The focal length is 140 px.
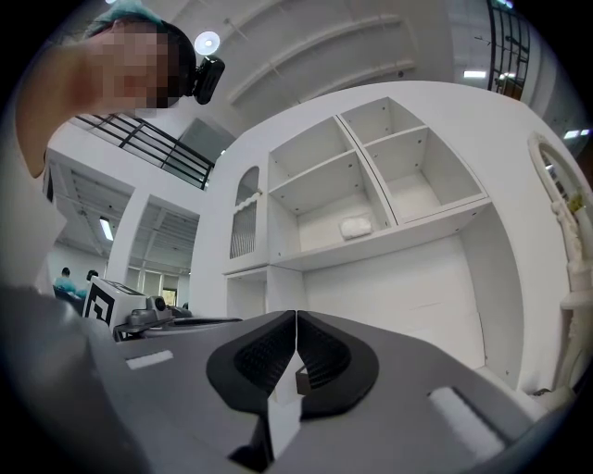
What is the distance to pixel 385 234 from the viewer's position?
0.309m

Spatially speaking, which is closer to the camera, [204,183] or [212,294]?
[212,294]

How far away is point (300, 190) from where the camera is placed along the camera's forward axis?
0.594 meters

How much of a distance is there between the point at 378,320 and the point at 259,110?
4.512 m

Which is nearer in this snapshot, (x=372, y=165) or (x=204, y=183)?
(x=372, y=165)

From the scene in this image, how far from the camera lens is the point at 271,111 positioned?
2.899 meters

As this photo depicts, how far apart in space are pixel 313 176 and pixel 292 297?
489 millimetres

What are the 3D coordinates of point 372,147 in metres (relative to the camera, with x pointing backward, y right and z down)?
(-0.405, 0.267, -0.319)

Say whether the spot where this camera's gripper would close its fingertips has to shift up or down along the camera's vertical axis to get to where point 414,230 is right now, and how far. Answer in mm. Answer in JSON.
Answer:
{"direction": "up", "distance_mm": 74}

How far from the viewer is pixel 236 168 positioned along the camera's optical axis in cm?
155.7

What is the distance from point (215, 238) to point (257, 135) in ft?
4.776

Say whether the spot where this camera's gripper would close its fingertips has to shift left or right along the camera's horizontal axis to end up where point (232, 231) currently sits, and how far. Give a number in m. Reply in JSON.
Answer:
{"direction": "left", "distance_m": 0.308}

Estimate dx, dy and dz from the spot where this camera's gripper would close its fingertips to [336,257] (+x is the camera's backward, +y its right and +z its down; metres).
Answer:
(-0.353, 0.142, 0.013)

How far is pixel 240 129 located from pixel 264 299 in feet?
13.248

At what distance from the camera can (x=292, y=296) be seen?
0.529 meters

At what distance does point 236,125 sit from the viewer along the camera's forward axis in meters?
2.830

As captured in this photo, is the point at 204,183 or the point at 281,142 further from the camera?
the point at 204,183

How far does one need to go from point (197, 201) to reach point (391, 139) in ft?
7.620

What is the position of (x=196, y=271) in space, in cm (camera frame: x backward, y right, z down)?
(-138.4, -114.3, 38.2)

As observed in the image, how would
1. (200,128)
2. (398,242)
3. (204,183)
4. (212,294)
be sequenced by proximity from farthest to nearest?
(200,128), (204,183), (212,294), (398,242)

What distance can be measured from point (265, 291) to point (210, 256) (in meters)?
0.854

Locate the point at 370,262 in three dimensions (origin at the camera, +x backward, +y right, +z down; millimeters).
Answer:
(-509, 287, 95)

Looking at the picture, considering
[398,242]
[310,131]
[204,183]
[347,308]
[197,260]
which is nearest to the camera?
[398,242]

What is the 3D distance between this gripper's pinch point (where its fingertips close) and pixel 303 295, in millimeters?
530

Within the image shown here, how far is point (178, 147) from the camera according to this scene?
1867 mm

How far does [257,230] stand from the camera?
53.7 cm

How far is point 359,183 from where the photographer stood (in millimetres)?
573
